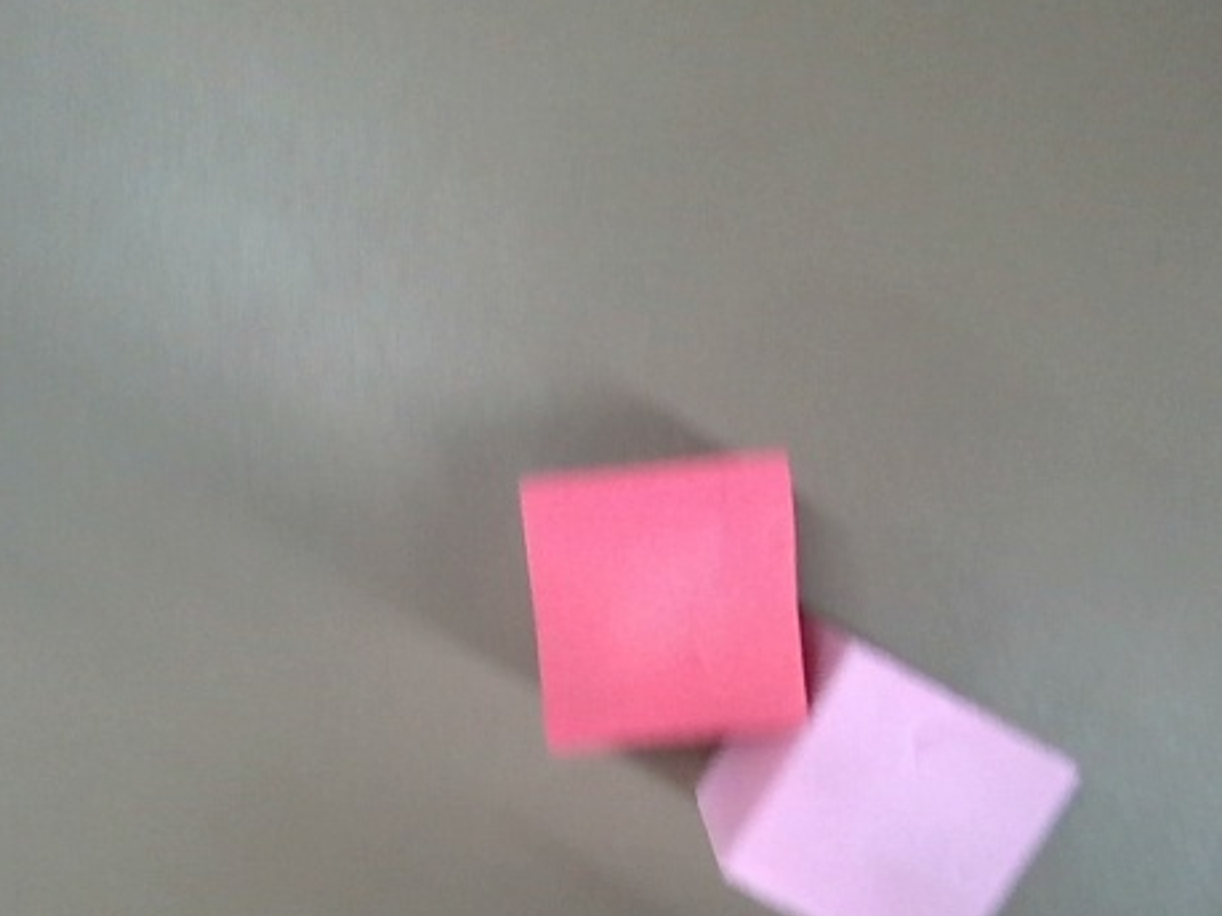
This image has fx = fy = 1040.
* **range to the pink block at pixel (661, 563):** 23.1 cm.
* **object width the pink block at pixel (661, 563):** 5.8 cm.
